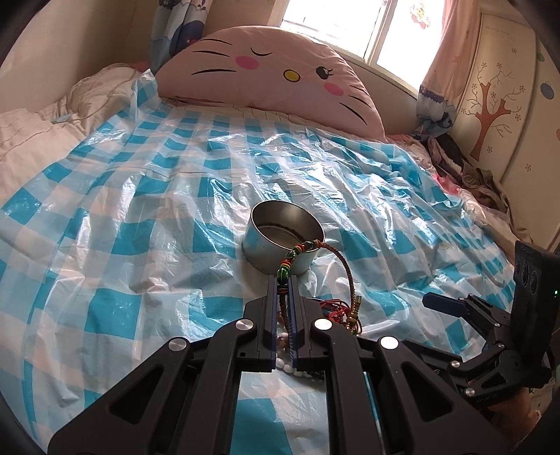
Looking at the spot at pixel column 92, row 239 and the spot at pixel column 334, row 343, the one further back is the spot at pixel column 92, row 239.
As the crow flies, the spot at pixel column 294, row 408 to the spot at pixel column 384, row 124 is 149.5 cm.
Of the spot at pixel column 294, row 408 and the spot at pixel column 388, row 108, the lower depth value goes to the spot at pixel column 294, row 408.
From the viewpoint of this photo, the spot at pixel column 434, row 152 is 107.8 cm away.
